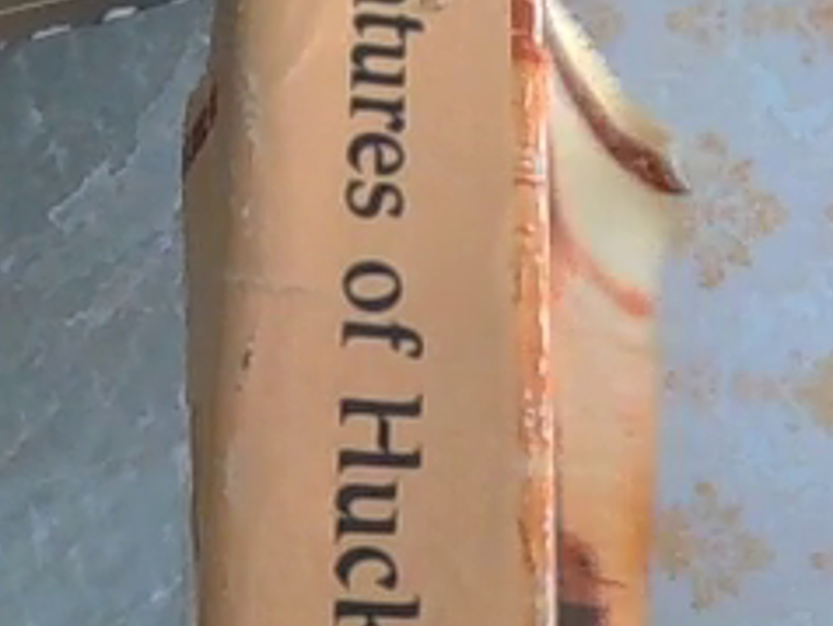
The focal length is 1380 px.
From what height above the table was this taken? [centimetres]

It's 18.1 centimeters up.

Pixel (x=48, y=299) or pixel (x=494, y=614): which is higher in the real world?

Pixel (x=494, y=614) is higher.

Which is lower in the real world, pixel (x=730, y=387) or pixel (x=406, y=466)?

Pixel (x=730, y=387) is lower.

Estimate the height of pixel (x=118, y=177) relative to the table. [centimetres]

It's 0.0 centimeters up.

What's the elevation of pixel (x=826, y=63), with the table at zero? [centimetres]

It's 7.4 centimeters up.

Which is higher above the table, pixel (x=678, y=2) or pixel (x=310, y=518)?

It's pixel (x=310, y=518).

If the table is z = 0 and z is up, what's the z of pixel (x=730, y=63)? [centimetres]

Its height is 3.9 centimeters.

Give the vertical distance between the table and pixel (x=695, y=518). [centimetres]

Its height is 3.1 centimeters.

